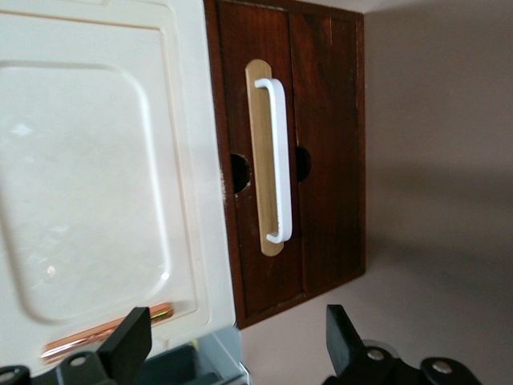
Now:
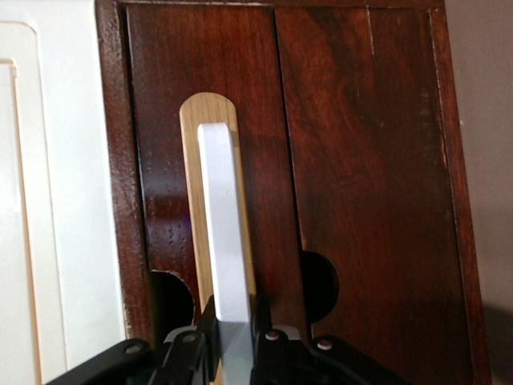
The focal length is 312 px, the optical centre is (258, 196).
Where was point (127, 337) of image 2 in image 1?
[222, 186]
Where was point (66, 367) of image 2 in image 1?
[192, 203]
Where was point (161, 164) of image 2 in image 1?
[236, 96]
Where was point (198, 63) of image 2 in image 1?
[254, 41]
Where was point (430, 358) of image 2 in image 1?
[344, 199]
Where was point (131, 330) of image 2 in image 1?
[225, 183]
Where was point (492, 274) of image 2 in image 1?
[371, 159]
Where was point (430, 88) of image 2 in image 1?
[353, 67]
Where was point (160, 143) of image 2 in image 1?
[236, 85]
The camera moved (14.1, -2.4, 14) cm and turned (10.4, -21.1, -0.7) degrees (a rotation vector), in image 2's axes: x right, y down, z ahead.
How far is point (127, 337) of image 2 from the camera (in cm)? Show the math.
Same point in image 1: (222, 186)
Lens distortion: small
Without the rotation = (222, 186) rotated by (-10.4, 21.1, 0.7) degrees = (339, 244)
Parallax in x = 339 - 127 = 212 px
Pixels from centre = 339 - 258 = 81 px
Depth = (focal length * move right - pixels from centre * move ahead) / parallax = (312 * 14.1 - 81 * 14) / 212 = (4399.2 - 1134) / 212 = 3265.2 / 212 = 15.4 cm
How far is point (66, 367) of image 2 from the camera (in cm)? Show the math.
Same point in image 1: (192, 203)
Lens distortion: small
Without the rotation = (192, 203) rotated by (-10.4, 21.1, 0.7) degrees = (308, 261)
Parallax in x = 308 - 66 = 242 px
Pixels from centre = 308 - 258 = 50 px
Depth = (focal length * move right - pixels from centre * move ahead) / parallax = (312 * 14.1 - 50 * 14) / 242 = (4399.2 - 700) / 242 = 3699.2 / 242 = 15.3 cm
